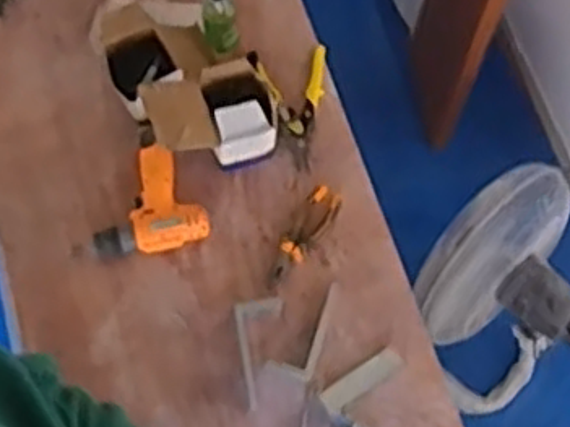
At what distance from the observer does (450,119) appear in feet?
6.869

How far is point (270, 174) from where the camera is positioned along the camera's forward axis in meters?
1.552

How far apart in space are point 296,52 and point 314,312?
446 millimetres

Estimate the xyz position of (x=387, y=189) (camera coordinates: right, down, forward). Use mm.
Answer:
(232, -54, 2167)

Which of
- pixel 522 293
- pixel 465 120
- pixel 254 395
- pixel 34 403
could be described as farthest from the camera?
pixel 465 120

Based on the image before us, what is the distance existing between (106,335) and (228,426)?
9.12 inches

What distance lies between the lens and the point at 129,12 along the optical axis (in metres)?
1.575

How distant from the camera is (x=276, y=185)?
1544mm

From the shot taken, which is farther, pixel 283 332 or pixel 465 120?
pixel 465 120

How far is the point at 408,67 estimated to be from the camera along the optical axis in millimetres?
2257

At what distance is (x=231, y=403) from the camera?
4.720 feet

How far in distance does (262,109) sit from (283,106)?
0.410 feet

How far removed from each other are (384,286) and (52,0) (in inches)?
29.13

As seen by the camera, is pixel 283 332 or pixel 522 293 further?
pixel 522 293

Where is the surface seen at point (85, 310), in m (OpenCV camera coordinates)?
(-0.308, 0.151, 1.486)

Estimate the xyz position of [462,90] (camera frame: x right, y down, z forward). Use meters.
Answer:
(0.372, -0.258, 2.010)

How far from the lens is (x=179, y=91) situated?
1.475 m

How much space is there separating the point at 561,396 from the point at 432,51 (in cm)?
81.6

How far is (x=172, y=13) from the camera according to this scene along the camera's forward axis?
5.282 feet

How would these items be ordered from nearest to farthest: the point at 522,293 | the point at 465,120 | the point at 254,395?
1. the point at 254,395
2. the point at 522,293
3. the point at 465,120

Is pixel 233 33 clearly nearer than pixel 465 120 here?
Yes

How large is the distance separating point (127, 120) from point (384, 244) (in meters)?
0.460

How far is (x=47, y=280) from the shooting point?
1.519m
